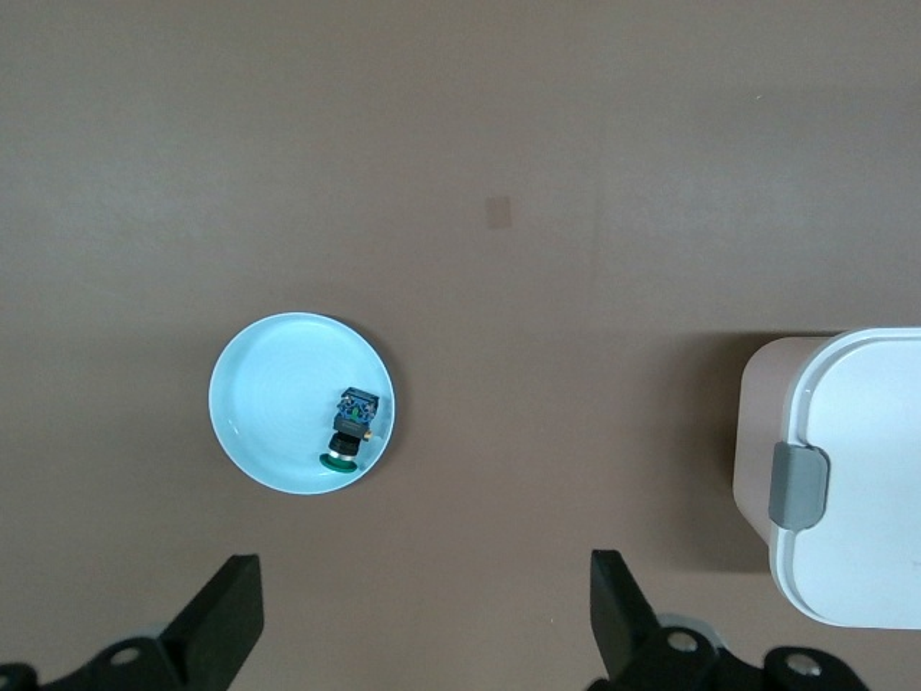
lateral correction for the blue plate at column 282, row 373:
17.3 cm left.
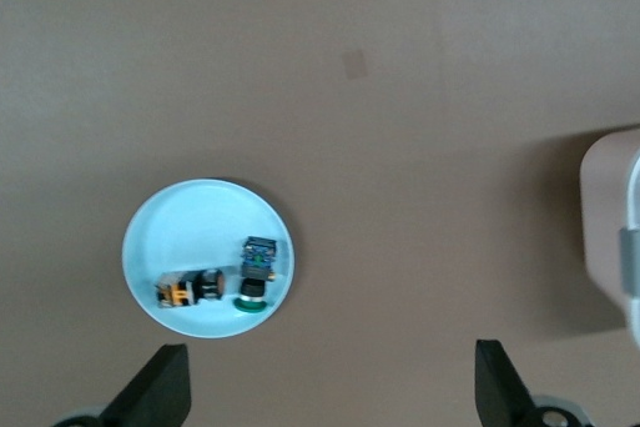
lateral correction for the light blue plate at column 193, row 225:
18.3 cm left.
